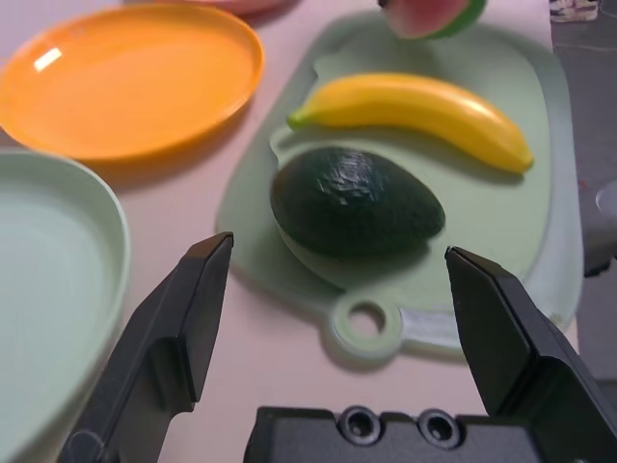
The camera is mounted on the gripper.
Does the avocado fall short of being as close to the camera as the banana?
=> no
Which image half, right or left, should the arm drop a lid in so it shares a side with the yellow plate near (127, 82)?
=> left
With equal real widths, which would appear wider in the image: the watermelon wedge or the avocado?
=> the avocado
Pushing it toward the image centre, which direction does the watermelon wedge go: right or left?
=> left
